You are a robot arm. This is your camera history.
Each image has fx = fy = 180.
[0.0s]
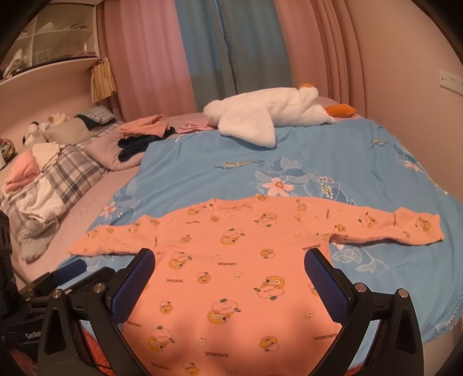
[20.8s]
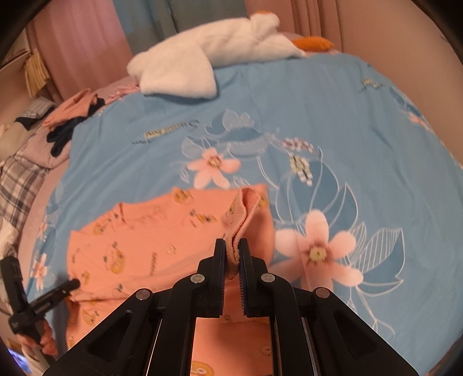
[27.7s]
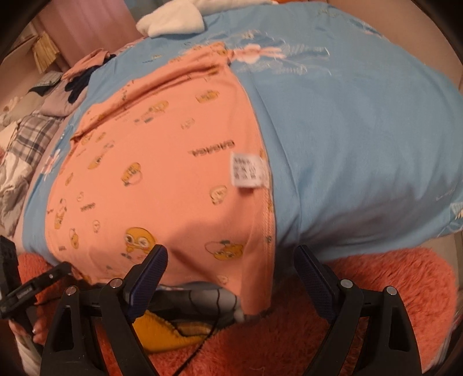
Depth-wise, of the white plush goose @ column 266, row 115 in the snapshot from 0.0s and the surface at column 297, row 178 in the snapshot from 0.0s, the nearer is the surface at column 297, row 178 in the snapshot from 0.0s.
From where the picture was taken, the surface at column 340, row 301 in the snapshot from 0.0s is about 2.4 in away.
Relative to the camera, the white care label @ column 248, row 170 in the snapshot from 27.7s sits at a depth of 4.0 in.
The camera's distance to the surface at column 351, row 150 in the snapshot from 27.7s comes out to 4.0 in.
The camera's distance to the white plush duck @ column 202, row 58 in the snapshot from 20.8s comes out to 13.5 in.
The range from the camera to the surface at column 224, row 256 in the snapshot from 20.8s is 4.0 in.
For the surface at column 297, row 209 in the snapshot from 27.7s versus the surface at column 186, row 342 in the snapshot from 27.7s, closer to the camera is the surface at column 297, row 209 in the snapshot from 27.7s.
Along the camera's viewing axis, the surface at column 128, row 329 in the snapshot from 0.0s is 8.1 in out.
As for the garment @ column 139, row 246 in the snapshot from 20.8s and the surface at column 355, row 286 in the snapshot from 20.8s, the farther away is the garment @ column 139, row 246 in the snapshot from 20.8s.
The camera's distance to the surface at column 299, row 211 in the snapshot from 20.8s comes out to 7.7 in.
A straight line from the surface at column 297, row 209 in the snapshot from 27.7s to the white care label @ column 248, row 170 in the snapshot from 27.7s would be 1.5 in long.
